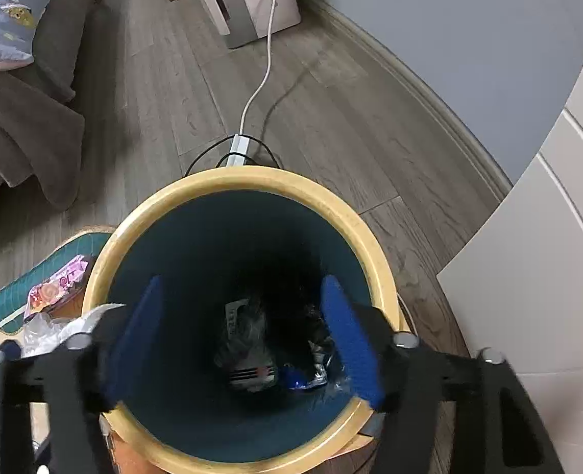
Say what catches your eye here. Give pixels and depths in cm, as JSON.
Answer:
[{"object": "yellow-rimmed waste bin", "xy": [242, 318], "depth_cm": 42.5}, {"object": "power strip", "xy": [238, 147], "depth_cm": 51.8}, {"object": "pale blue patterned quilt", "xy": [7, 7], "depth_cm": 39.9}]

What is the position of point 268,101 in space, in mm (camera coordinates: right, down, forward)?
(-45, -298, 650)

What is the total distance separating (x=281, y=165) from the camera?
58.0 cm

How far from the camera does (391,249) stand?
1.595ft

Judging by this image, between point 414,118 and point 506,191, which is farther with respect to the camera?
point 414,118

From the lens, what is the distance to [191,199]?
27.0cm

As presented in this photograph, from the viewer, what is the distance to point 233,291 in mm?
427

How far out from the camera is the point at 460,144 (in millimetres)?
479

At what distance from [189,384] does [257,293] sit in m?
0.154

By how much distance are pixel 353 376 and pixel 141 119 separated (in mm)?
822

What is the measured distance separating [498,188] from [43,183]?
0.946 metres

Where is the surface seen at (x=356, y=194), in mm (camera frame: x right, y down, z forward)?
(113, -70, 531)

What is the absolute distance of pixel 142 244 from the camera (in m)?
0.269

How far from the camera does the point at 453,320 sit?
0.426 metres

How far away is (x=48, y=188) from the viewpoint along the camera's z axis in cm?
59.1

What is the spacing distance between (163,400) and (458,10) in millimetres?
603

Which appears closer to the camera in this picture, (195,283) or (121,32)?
(195,283)

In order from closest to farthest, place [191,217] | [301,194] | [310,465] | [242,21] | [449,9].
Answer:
1. [310,465]
2. [301,194]
3. [191,217]
4. [449,9]
5. [242,21]
